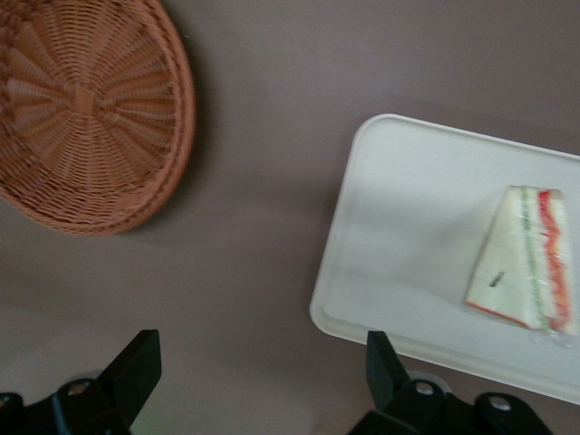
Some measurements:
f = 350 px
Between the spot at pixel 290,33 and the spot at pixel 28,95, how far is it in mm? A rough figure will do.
316 mm

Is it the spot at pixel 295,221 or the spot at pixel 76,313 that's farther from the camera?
the spot at pixel 76,313

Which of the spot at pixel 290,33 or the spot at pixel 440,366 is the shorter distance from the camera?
the spot at pixel 290,33

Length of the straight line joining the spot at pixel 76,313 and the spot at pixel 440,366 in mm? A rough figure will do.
501 mm

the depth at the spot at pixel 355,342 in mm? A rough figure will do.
439 mm

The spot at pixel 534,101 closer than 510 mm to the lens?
yes

